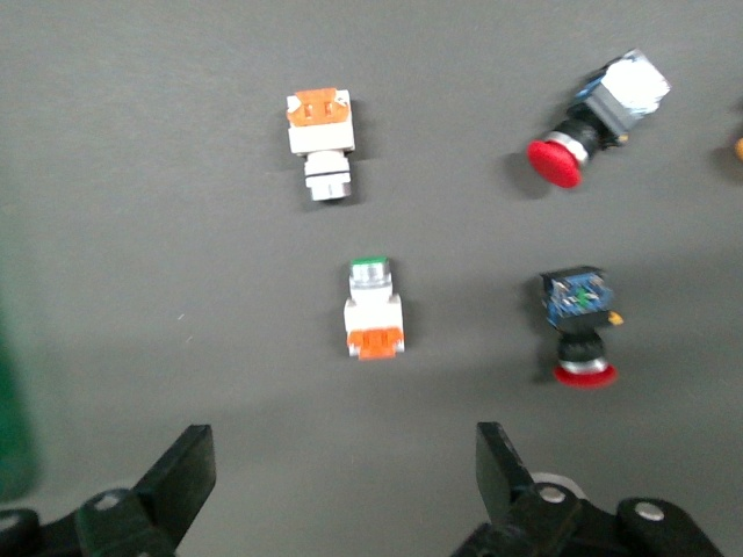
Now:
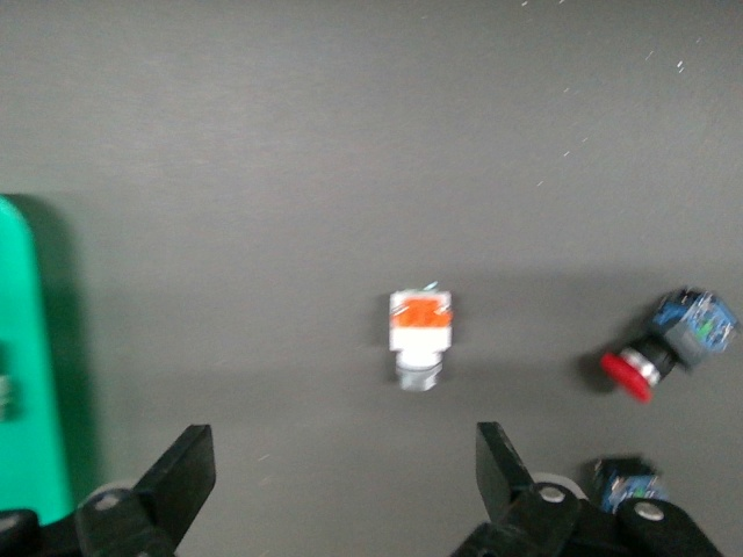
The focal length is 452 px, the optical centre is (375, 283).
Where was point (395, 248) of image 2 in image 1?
[287, 55]
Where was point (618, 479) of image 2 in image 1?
[559, 284]
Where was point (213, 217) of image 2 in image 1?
[82, 41]
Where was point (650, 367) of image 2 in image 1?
[577, 144]
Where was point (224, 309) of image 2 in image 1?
[112, 148]
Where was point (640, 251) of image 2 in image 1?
[553, 27]
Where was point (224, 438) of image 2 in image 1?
[134, 300]
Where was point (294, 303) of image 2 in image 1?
[187, 132]
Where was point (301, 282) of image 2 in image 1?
[191, 107]
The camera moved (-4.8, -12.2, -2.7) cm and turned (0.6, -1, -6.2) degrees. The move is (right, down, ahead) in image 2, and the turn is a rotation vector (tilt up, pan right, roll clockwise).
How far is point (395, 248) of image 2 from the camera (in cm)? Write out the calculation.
In image 1: (287, 55)
Lens distortion: small
With the camera's turn undone = (287, 55) rotated by (-0.6, 1, 6.2) degrees = (320, 54)
Shift in y = 54 - 248 = -194 px
Pixels from centre = 54 - 283 = -229 px
Depth = (focal length · move down - pixels from centre · move ahead) / shift = (452 · (-12.2) - (-229) · (-2.7)) / (-194) = (-5514.4 - 618.3) / (-194) = -6132.7 / (-194) = 31.6 cm
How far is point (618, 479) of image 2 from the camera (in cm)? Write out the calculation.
In image 1: (559, 284)
Lens distortion: small
With the camera's turn undone = (559, 284) rotated by (-0.6, 1, 6.2) degrees = (567, 309)
Shift in y = 309 - 479 = -170 px
Pixels from centre = 309 - 283 = 26 px
Depth = (focal length · move down - pixels from centre · move ahead) / shift = (452 · (-12.2) - 26 · (-2.7)) / (-170) = (-5514.4 - (-70.2)) / (-170) = -5444.2 / (-170) = 32.0 cm
